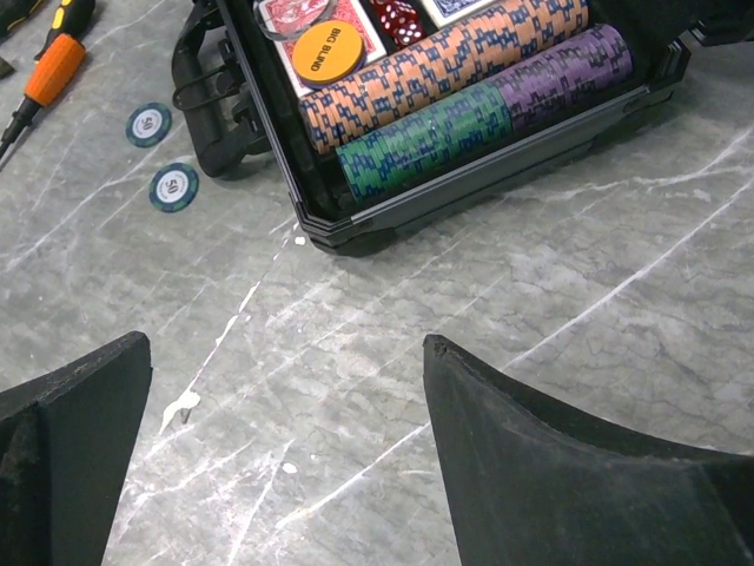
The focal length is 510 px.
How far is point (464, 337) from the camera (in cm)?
29.2
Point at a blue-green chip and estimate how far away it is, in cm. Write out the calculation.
Pixel: (174, 182)
Edge pixels: (159, 209), (188, 166)
Size in pixels = sqrt((188 - 159)^2 + (209 - 166)^2) = 52 px
Real size: about 3.9 cm
Depth = focal length * real size / size in pixels = 510 * 3.9 / 52 = 38.2 cm
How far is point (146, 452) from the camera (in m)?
0.327
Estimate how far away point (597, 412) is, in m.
0.262
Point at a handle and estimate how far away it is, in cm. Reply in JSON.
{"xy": [71, 26], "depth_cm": 45.0}
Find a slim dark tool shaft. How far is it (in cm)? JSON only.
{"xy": [5, 146], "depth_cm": 43.9}
